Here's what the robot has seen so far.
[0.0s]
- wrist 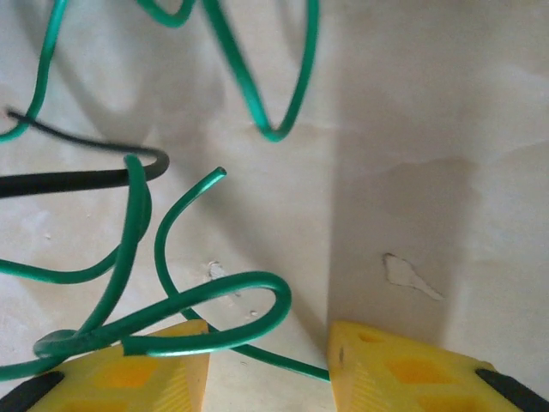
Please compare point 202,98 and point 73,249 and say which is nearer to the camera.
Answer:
Should be point 202,98.
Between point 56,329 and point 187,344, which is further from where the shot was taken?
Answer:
Point 56,329, I'd say.
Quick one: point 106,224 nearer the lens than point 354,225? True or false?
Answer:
false
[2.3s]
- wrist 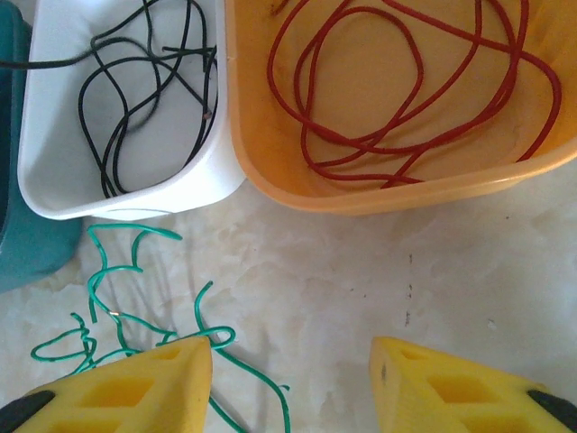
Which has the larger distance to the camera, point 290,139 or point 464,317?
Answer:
Point 290,139 lies farther out.
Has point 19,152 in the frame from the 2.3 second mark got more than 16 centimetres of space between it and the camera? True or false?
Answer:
true
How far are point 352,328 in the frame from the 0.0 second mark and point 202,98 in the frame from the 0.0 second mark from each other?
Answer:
It's about 7.5 centimetres.
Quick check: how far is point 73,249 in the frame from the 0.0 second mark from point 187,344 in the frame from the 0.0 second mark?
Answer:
It comes to 7.8 centimetres.
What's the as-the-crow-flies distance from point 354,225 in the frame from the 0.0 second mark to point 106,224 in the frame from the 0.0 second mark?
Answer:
The distance is about 8.3 centimetres.
